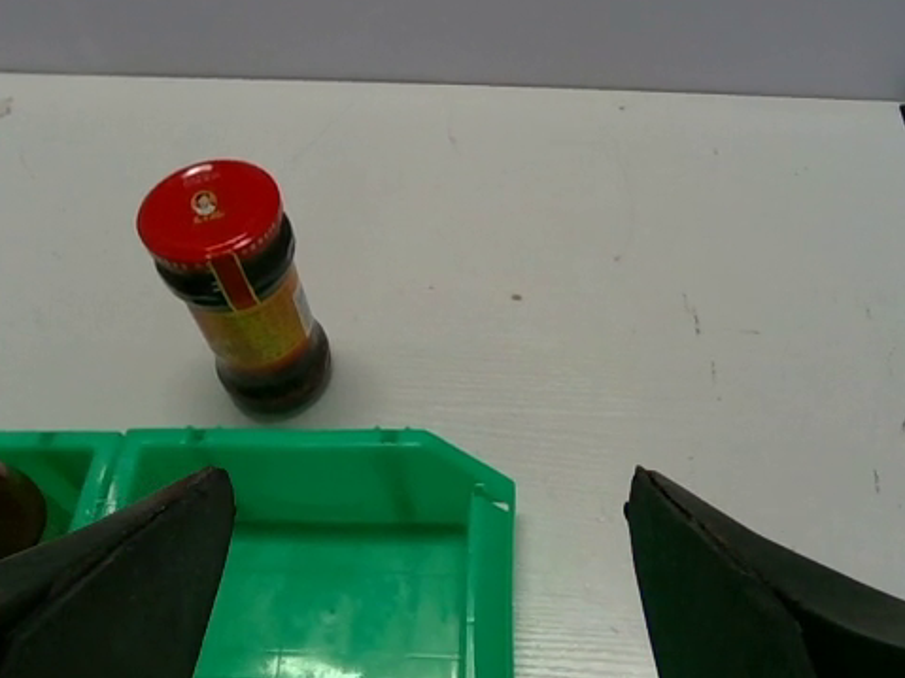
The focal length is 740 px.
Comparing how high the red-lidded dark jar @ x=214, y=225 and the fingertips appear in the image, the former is higher.
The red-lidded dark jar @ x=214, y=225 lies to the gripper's left.
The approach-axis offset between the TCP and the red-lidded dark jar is 188 mm.
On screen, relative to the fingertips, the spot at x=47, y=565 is lower.
